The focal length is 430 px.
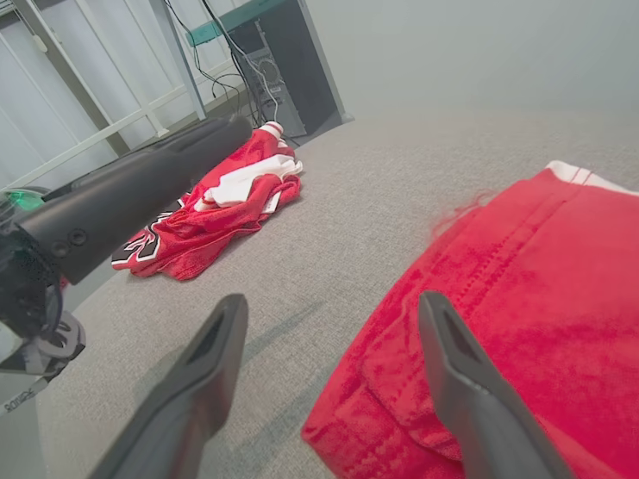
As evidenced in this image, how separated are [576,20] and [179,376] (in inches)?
26.65

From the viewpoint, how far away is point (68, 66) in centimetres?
212.9

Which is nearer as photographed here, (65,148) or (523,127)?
(523,127)

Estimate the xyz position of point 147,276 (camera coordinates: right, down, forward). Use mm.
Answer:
(-164, 36, 408)

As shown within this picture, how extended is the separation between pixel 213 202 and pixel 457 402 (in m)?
0.33

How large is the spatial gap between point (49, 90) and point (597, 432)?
8.289ft

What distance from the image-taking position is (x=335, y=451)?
0.10 metres

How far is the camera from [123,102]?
7.587ft

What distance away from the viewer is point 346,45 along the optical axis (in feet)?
2.93

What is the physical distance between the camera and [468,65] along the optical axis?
2.345 feet

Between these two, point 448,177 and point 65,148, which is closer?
point 448,177

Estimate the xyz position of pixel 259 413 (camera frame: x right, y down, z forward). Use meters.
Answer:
(-0.031, 0.089, 0.211)

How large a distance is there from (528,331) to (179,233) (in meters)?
0.32

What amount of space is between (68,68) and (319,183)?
7.367 feet

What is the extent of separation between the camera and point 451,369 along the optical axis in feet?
0.26

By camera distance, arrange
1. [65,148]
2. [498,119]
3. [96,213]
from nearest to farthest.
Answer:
[96,213] → [498,119] → [65,148]

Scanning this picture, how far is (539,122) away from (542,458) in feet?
1.16

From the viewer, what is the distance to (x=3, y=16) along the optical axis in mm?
1915

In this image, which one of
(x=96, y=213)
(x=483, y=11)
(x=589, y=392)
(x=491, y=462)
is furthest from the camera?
(x=483, y=11)

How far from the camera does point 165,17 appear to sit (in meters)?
1.68

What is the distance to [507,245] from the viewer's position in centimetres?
13.4

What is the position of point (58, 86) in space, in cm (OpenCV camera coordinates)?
(-126.5, -73.9, 211.0)

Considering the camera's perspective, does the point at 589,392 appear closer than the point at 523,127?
Yes
